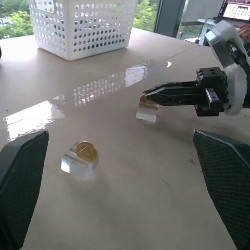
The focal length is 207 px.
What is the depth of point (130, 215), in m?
0.17
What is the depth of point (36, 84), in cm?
37.9
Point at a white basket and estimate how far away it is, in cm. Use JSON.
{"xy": [82, 26], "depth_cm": 45.4}
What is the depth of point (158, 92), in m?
0.28
